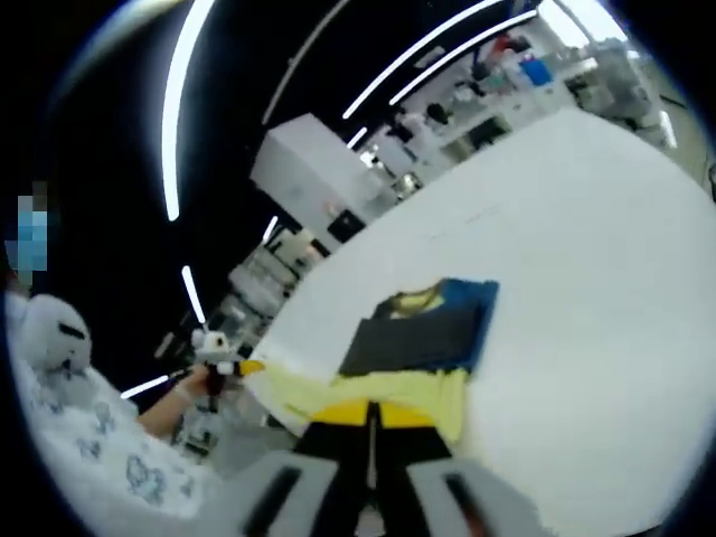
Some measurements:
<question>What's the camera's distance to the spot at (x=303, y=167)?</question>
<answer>About 2.76 metres.</answer>
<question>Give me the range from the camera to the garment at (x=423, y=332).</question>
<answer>About 0.37 metres.</answer>
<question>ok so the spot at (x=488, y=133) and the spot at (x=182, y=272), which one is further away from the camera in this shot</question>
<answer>The spot at (x=182, y=272).</answer>
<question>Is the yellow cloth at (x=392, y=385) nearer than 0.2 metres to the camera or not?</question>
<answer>No.</answer>
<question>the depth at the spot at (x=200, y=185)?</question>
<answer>About 2.71 metres.</answer>
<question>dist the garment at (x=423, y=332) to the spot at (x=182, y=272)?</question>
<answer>About 5.00 metres.</answer>
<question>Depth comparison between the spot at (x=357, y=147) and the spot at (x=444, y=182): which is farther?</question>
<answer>The spot at (x=357, y=147).</answer>
